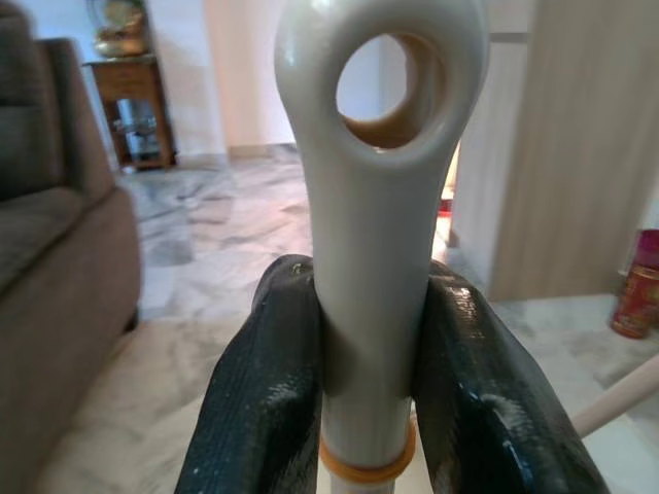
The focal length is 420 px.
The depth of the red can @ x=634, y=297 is 1086 mm.
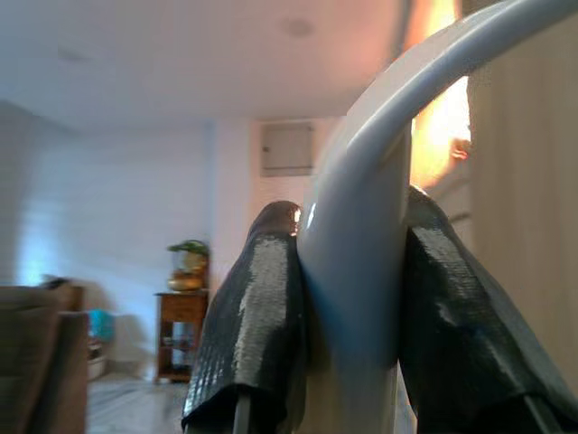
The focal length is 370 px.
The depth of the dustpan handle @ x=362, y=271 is 64 mm.
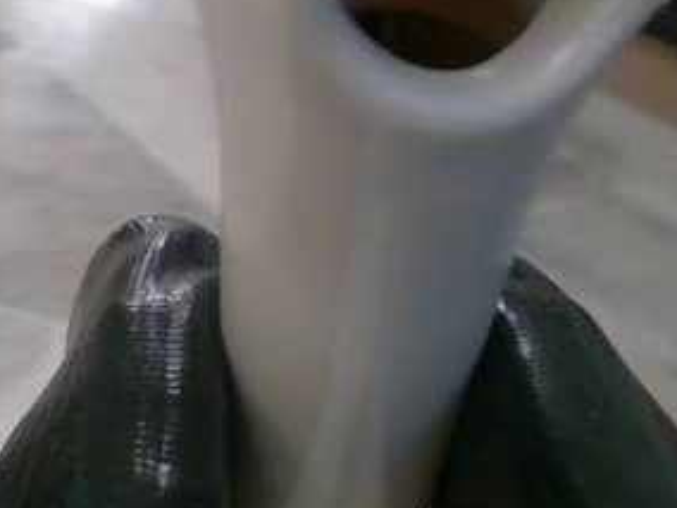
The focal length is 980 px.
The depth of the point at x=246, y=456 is 80 mm.
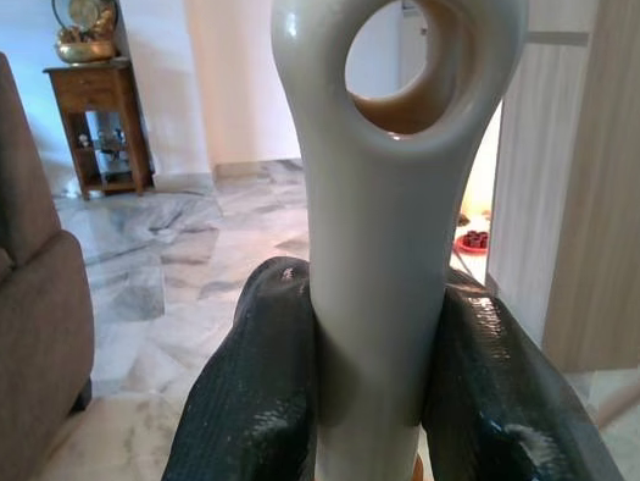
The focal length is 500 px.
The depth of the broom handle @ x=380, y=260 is 66 mm.
